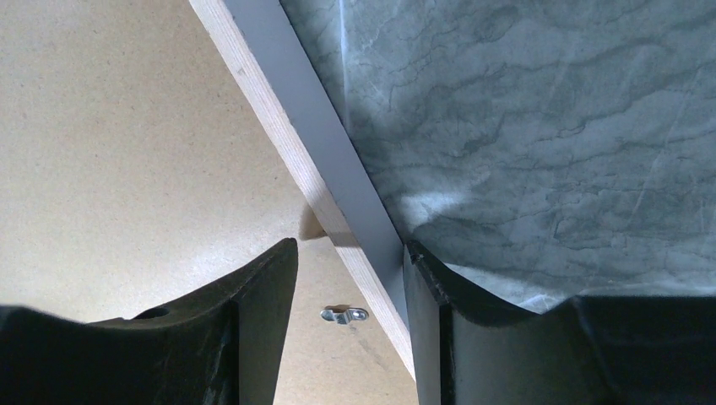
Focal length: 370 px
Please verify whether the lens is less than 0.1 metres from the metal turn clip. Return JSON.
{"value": false}

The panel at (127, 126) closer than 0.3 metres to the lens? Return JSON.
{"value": true}

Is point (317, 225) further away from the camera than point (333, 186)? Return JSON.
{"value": true}

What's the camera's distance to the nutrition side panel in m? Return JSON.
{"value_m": null}

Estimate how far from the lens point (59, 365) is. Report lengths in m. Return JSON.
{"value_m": 0.038}

